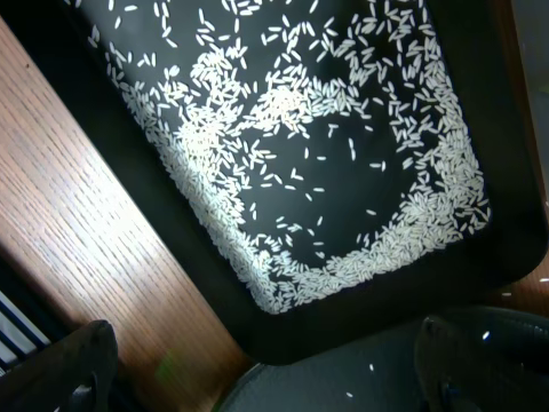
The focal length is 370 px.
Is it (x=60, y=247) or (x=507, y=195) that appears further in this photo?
(x=60, y=247)

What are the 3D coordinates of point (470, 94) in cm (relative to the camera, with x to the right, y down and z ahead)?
(10.5, -6.0, 19.9)

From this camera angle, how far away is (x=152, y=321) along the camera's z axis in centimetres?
28.0

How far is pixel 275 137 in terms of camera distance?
21.4cm

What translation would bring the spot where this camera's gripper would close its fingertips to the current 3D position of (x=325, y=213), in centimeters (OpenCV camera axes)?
(3.4, -2.9, 13.8)

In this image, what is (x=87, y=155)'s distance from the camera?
0.744 ft

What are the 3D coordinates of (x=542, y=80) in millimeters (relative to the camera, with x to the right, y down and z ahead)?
(145, -68, 202)

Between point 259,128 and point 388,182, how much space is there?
84mm

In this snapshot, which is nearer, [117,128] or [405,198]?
[117,128]

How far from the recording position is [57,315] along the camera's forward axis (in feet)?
0.910

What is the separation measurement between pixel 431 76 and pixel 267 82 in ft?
0.289

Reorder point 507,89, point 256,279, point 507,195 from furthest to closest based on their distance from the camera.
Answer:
point 256,279, point 507,195, point 507,89

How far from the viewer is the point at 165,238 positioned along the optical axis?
21.3cm

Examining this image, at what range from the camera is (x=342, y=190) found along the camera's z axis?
22.7cm

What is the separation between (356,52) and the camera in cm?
19.5

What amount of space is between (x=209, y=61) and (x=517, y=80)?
0.167 meters

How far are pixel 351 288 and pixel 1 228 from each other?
0.242 m

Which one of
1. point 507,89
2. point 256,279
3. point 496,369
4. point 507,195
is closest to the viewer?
point 496,369

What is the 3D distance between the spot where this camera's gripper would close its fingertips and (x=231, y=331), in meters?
0.148

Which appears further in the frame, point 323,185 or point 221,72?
point 323,185

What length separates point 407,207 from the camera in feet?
0.757

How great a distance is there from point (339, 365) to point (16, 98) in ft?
0.921

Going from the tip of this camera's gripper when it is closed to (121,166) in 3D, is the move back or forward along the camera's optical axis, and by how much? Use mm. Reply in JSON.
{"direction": "forward", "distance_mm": 106}

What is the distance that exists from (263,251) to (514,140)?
0.507ft

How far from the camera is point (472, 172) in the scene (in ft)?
0.723

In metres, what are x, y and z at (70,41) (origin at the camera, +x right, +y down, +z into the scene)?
(-0.107, -0.086, 0.191)

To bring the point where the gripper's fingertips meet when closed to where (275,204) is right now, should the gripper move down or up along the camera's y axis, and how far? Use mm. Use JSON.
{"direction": "up", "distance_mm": 35}
